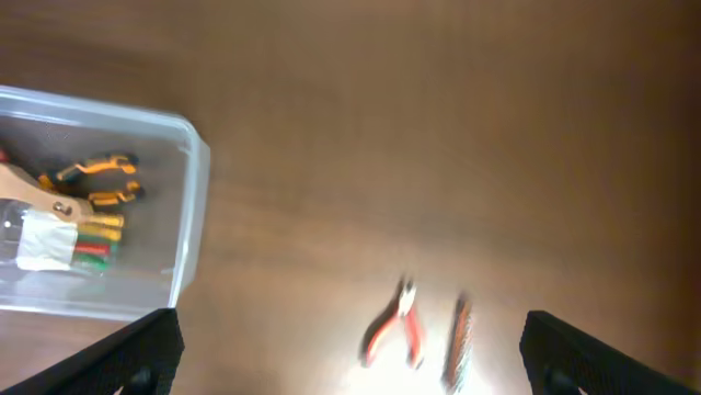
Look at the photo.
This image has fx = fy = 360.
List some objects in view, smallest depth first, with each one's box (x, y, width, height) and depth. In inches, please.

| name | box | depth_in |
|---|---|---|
| wooden handle | [0, 163, 93, 60] | 14.5 |
| orange and black clamp | [54, 154, 84, 28] | 15.5 |
| orange and black clamp | [88, 181, 57, 25] | 15.8 |
| clear plastic bin | [0, 86, 209, 234] | 16.0 |
| red pliers | [363, 281, 62, 88] | 17.2 |

